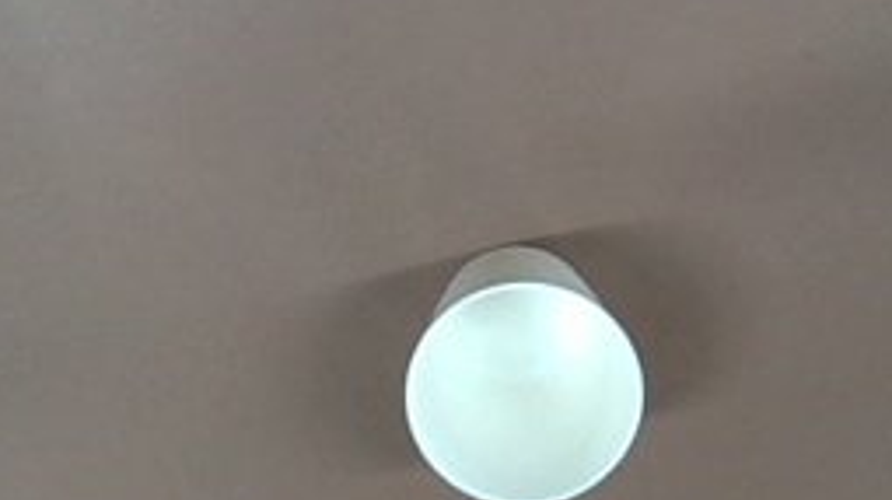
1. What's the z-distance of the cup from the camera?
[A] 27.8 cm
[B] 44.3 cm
B
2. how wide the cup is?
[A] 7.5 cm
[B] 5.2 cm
A
